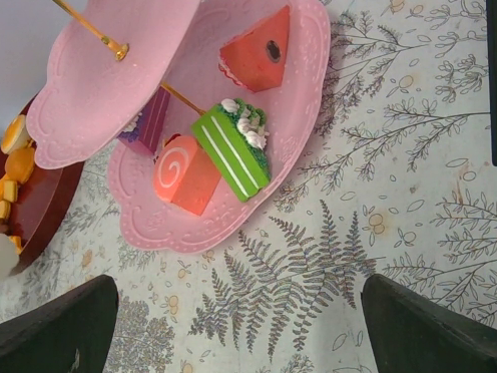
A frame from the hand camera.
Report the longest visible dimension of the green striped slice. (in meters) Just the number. 0.069
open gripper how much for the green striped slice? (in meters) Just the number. 0.029
